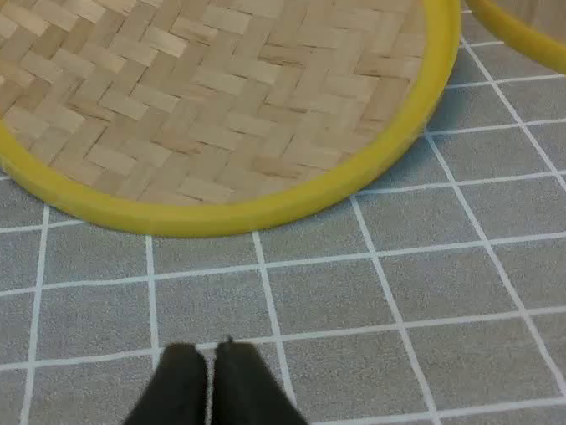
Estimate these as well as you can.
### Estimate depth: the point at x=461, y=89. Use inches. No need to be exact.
17 inches.

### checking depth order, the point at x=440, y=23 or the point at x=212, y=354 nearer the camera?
The point at x=212, y=354.

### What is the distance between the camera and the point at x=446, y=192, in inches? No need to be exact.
14 inches.

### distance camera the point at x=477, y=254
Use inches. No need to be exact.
13 inches.

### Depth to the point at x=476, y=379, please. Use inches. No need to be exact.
11 inches.

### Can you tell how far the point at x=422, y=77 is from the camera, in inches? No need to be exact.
15 inches.

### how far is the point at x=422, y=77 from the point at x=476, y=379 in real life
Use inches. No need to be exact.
6 inches.

